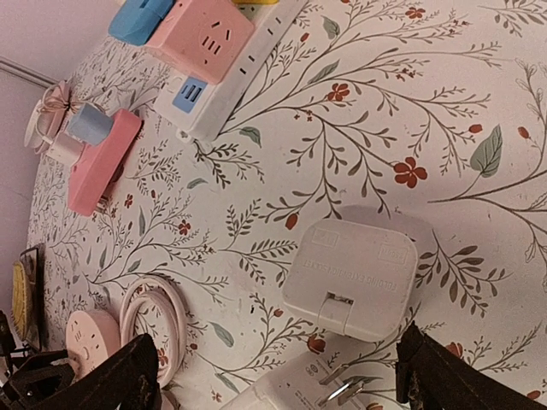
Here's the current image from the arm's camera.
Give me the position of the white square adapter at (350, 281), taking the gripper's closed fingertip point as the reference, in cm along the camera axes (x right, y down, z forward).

[3.6, -1.4, 4.4]

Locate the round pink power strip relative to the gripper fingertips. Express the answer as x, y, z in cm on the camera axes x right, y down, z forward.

[-19.6, 8.3, 15.4]

